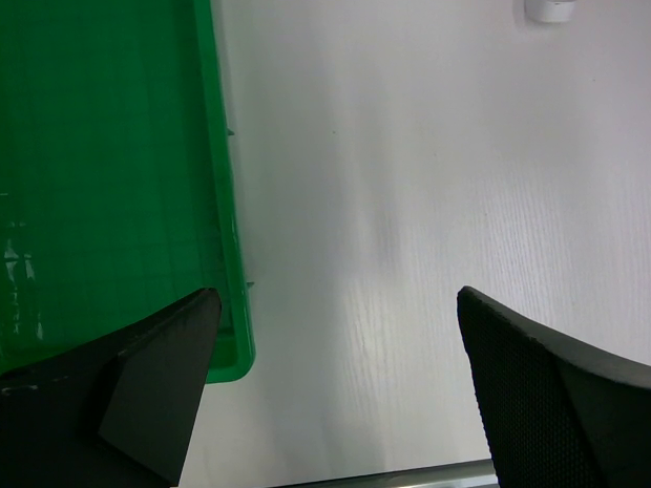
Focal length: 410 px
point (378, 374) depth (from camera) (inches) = 14.0
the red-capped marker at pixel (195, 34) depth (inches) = not in the image
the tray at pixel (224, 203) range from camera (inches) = 11.9
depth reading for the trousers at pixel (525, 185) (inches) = no trousers visible
